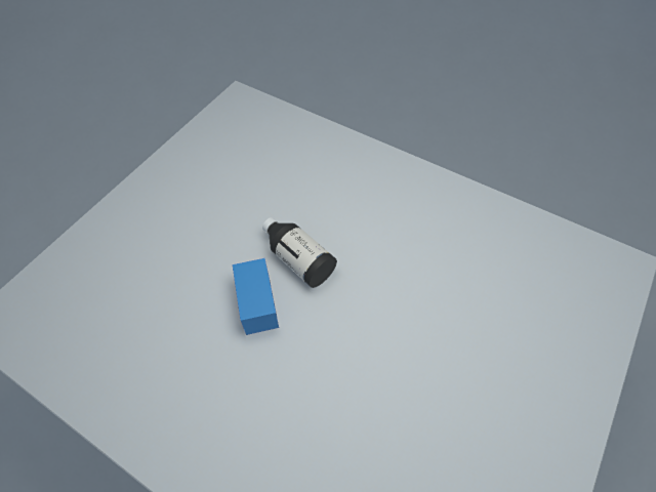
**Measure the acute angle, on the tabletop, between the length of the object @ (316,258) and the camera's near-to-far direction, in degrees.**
43

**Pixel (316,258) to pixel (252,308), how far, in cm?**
14.0

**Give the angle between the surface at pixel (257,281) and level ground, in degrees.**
0

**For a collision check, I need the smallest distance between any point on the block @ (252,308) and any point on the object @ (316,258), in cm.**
2.9

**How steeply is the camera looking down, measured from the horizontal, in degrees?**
57

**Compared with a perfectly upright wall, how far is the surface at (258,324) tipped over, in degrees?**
0

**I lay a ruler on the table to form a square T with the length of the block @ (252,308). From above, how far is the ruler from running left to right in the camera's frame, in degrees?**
12

